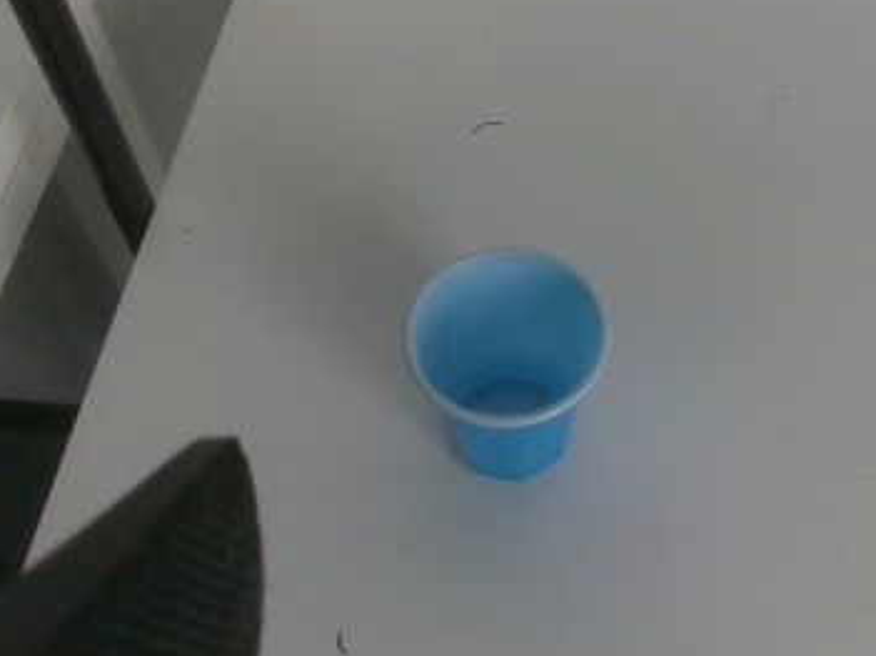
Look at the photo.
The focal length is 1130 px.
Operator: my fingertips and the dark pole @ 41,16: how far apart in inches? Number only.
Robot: 15.0
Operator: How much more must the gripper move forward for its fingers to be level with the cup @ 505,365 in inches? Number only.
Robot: 12.4
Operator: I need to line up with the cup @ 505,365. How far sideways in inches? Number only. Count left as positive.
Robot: 1.3
